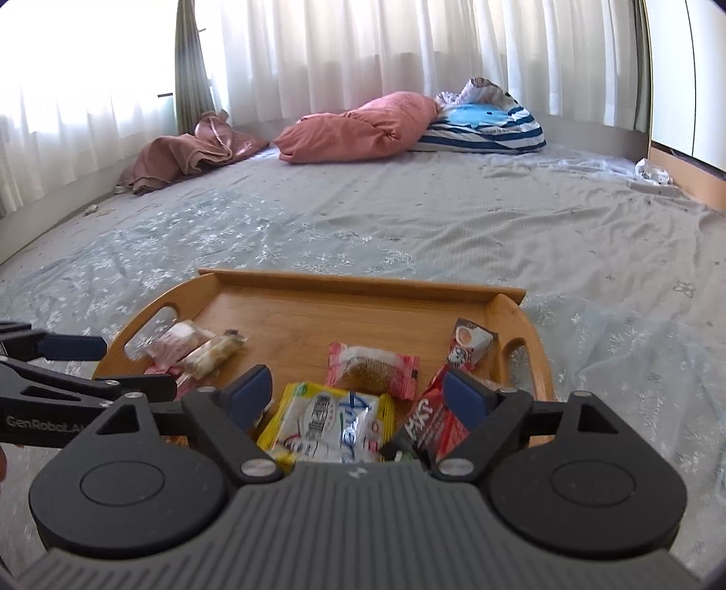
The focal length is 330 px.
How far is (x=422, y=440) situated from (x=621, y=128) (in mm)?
1733

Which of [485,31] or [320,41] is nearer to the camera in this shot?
[485,31]

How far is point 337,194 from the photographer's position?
0.702m

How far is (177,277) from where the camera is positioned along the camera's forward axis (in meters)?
0.393

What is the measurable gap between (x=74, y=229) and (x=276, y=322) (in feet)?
3.414

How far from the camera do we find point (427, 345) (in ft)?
0.929

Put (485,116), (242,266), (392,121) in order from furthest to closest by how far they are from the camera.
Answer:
(485,116) > (392,121) > (242,266)

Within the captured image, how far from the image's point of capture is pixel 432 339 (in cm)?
28.9

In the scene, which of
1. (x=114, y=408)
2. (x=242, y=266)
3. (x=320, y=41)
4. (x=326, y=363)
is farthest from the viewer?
(x=320, y=41)

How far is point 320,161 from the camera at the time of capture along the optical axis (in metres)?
1.024

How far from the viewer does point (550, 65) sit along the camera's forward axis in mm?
1082

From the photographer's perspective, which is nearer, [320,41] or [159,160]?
[159,160]

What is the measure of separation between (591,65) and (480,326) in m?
1.606

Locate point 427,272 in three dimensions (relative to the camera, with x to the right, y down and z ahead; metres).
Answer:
(0.082, -0.020, 0.398)

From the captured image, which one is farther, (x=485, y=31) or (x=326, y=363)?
(x=485, y=31)

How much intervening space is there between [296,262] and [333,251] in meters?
0.053

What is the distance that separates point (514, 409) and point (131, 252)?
26.23 inches

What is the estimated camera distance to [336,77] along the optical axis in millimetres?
1401

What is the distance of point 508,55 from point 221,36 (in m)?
1.442

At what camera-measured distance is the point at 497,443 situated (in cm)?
6.3

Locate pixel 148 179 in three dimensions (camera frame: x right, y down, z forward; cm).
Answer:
(-79.6, -41.9, 105.9)

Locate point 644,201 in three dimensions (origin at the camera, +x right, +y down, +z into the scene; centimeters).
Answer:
(71.1, -21.8, 59.7)

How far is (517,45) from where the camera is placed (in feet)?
3.564
